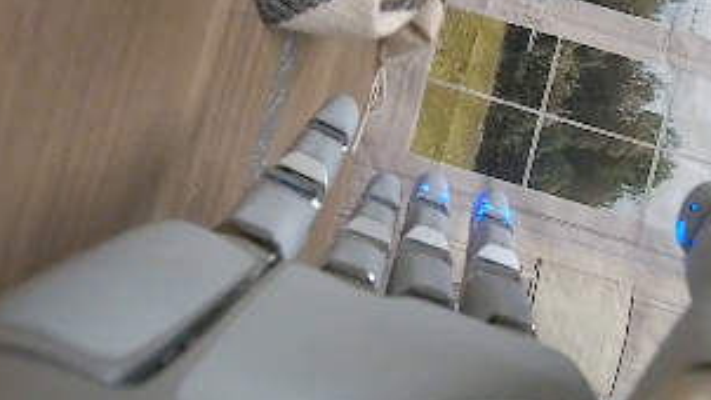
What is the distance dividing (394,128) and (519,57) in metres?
0.150

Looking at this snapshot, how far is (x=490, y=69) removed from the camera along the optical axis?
0.533m

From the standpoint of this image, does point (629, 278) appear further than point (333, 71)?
Yes

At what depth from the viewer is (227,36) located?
0.741ft

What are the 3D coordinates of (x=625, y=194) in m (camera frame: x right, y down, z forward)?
(0.285, -0.005, 0.507)

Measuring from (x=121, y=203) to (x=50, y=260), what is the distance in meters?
0.029

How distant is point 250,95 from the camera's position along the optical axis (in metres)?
0.265

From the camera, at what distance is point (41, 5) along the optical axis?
141mm

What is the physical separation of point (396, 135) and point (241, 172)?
295mm

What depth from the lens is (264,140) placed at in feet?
0.978

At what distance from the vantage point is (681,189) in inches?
19.36

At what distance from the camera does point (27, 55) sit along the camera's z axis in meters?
0.142

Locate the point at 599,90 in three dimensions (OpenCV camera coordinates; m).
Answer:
(0.257, -0.107, 0.508)

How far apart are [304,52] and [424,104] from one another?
0.254 m

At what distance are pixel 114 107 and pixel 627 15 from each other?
503 mm

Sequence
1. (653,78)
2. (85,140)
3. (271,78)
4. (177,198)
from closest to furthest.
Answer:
(85,140) → (177,198) → (271,78) → (653,78)

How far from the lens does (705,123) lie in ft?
1.585

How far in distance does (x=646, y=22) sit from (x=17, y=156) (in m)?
0.541

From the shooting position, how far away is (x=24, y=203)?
15.7 centimetres

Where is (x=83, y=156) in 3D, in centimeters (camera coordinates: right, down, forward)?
(-7.4, -1.2, 17.1)

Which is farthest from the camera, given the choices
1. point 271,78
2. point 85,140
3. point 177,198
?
point 271,78

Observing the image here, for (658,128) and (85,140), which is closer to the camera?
(85,140)

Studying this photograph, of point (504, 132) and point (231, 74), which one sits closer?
point (231, 74)
